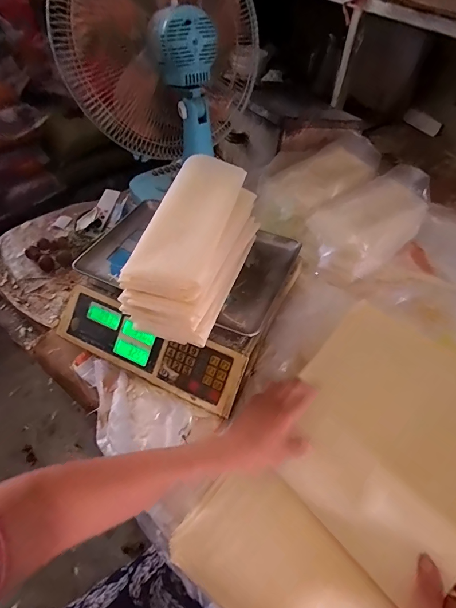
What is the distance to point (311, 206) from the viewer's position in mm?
703

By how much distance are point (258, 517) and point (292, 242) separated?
1.419ft

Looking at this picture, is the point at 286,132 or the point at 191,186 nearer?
the point at 191,186

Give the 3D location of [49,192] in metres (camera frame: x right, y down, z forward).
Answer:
(-0.798, -0.498, 1.527)

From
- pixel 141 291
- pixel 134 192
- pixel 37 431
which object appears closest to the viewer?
pixel 141 291

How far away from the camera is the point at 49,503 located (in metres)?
0.318

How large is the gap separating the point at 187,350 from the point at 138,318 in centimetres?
8.9

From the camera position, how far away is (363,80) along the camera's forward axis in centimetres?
131.4

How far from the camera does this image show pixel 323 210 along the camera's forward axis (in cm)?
65.6

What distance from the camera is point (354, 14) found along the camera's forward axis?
2.713 feet

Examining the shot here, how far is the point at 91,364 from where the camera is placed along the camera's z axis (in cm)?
59.4

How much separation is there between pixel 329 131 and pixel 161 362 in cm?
67.4

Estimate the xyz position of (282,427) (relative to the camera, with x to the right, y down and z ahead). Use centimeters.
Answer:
(6.5, 15.0, 41.2)

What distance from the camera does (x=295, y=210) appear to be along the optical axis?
0.701 meters

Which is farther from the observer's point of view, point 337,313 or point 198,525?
point 337,313

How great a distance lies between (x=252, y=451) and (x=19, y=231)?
76.5 cm

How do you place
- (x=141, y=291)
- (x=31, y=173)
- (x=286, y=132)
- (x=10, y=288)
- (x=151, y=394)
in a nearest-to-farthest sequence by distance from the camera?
(x=141, y=291) < (x=151, y=394) < (x=10, y=288) < (x=286, y=132) < (x=31, y=173)

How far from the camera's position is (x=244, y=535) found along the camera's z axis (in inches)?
16.30

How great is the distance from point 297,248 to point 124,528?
780 millimetres

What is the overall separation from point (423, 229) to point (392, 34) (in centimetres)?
90.3

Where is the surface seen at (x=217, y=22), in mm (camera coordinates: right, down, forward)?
(-22, -612, 743)

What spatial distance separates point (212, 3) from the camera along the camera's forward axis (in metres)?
0.723

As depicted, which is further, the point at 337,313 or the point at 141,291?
the point at 337,313
